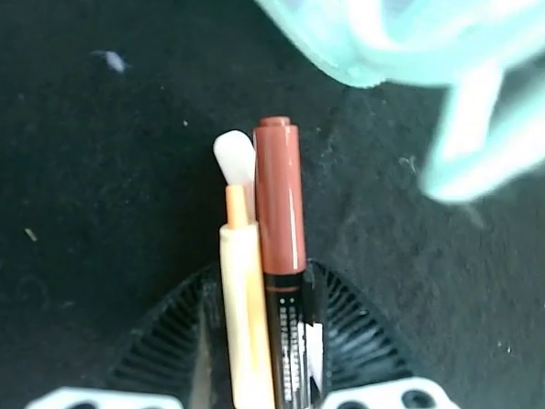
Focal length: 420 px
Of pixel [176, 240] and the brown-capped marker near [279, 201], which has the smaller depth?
the brown-capped marker near [279, 201]

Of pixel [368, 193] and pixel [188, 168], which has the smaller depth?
pixel [188, 168]

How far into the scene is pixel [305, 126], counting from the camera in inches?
about 6.4in

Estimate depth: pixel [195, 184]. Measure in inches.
about 5.6in

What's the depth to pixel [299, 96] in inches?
about 6.4in

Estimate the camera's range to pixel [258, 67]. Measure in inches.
about 6.2in

